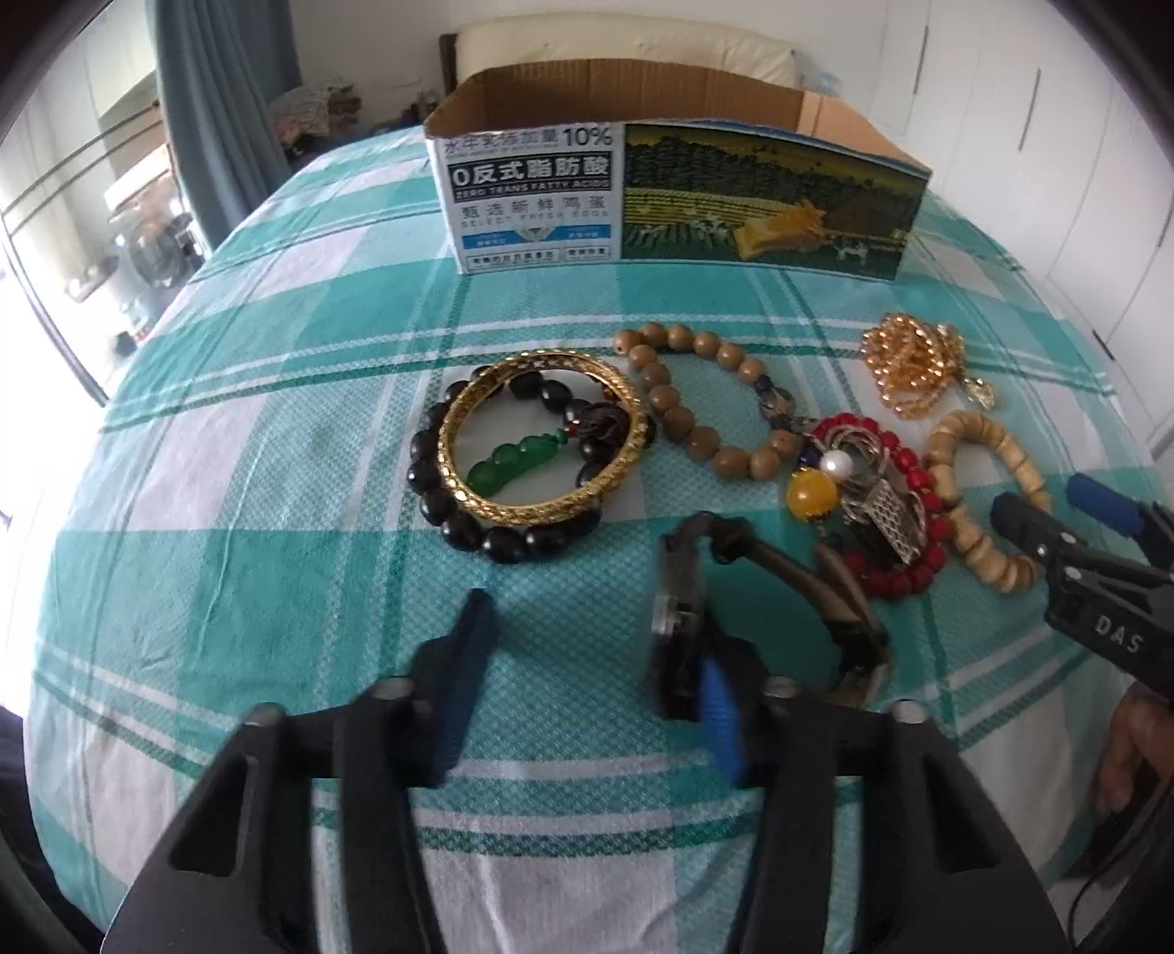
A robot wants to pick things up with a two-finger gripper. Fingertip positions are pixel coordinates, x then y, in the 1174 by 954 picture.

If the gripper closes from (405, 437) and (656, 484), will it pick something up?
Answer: Yes

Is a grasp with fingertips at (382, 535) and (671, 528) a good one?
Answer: No

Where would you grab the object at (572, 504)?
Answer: [[399, 456], [657, 443]]

